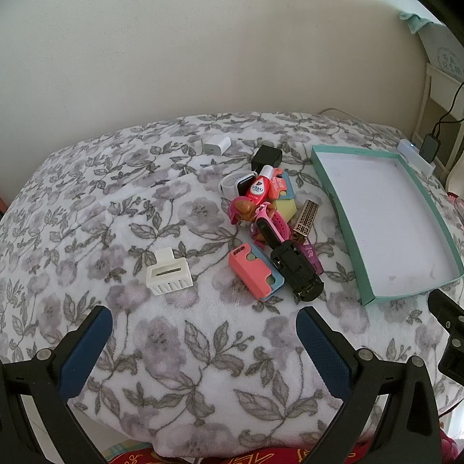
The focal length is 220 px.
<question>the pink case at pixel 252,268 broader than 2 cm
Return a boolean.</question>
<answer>true</answer>
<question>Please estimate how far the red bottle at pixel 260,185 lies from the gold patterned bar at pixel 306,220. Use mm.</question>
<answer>approx. 86 mm</answer>
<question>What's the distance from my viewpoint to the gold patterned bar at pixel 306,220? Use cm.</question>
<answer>approx. 25.9 cm</answer>
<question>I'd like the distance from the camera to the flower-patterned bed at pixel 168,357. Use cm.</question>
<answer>approx. 21.9 cm</answer>
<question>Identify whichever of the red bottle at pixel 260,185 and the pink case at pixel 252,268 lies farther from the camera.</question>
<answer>the red bottle</answer>
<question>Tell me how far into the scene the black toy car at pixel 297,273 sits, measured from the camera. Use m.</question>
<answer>approx. 0.223 m</answer>
